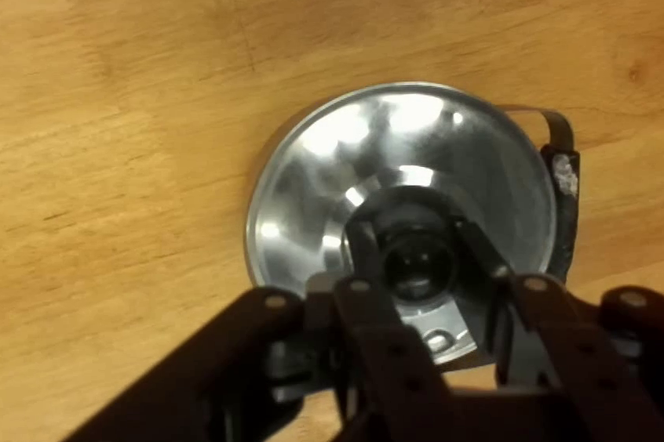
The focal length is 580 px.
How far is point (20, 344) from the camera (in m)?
0.288
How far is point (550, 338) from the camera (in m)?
0.102
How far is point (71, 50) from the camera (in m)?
0.249
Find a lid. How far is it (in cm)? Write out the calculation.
Position in the image: (404, 134)
Endpoints: (252, 198), (545, 169)
Span in pixels = √((545 − 252)² + (198 − 169)²) = 294 px
Physical span ≈ 9.2 cm
Distance from the camera = focal length × physical span ÷ span in pixels = 580 × 9.2 ÷ 294 = 18.1 cm
